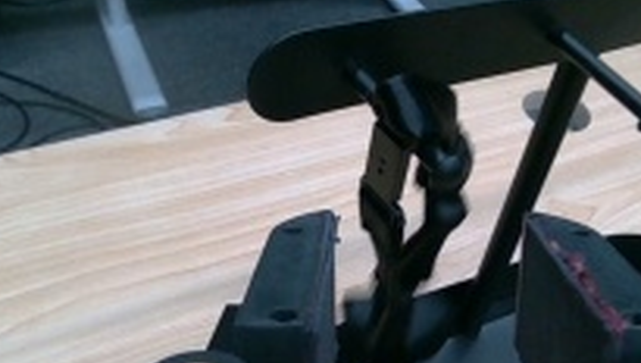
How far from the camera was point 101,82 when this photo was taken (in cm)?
148.8

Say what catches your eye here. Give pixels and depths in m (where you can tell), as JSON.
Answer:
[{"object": "watch strap", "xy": [411, 192]}, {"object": "rack", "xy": [514, 35], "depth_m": 0.182}]

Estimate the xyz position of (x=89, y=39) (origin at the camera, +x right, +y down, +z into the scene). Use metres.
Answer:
(-0.522, -0.320, 1.602)

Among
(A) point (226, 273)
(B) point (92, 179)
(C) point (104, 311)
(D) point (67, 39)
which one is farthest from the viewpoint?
(D) point (67, 39)

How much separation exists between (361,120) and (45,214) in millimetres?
200

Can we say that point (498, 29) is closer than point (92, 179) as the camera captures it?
Yes

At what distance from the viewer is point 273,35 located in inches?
64.95

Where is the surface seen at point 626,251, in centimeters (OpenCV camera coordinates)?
(16.5, 3.8, 35.4)

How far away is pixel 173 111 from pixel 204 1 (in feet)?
1.446

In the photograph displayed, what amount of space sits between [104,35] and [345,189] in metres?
1.351

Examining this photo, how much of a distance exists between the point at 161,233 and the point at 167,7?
4.701ft

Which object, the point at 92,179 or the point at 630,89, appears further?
the point at 92,179

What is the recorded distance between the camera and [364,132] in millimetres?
444

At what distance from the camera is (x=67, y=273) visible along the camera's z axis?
1.137ft

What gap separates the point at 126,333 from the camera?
0.323 meters

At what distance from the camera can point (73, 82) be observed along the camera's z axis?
58.52 inches

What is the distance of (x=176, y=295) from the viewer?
34.1 cm

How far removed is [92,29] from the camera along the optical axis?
1.630 meters
